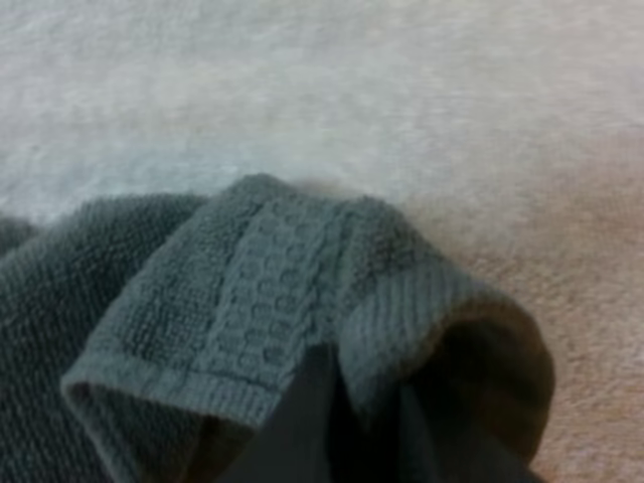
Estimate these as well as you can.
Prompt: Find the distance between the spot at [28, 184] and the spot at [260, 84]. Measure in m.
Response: I get 0.095 m.

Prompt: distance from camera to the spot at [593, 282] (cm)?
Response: I'd say 21.1 cm.

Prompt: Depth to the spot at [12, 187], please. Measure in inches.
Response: The spot at [12, 187] sits about 9.2 in away.

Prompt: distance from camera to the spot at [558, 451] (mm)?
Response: The spot at [558, 451] sits about 204 mm away.

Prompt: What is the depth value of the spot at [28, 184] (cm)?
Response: 23.3 cm from the camera.

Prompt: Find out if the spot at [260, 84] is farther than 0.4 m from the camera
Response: no

